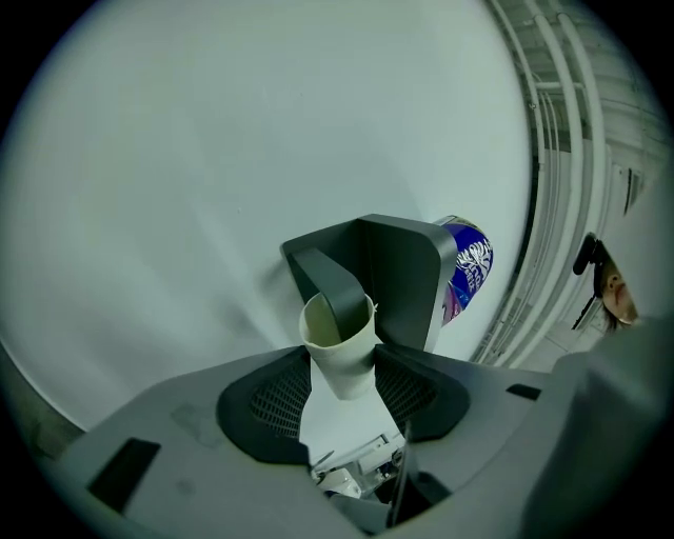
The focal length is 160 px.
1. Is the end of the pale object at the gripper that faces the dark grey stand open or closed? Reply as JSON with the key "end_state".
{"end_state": "open"}
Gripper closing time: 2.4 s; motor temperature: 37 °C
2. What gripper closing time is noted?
2.4 s
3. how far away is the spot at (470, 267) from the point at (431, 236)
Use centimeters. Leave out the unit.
6.7
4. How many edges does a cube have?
A cube has 12 edges.
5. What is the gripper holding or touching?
The gripper is holding a hollow, off-white tube between its two black fingers.
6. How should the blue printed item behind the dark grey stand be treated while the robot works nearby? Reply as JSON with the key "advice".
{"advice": "Move slowly around it and avoid bumping it, so it is not knocked over."}
